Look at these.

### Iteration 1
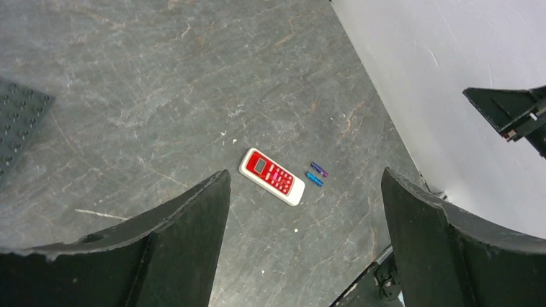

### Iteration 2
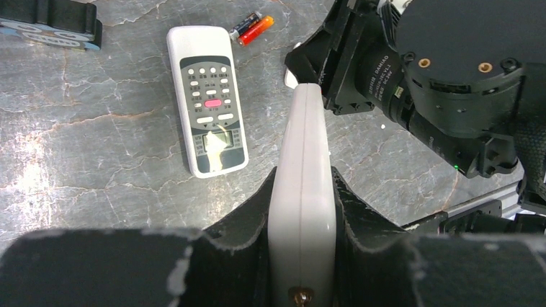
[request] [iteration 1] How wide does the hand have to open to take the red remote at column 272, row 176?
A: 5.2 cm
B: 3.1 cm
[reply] A
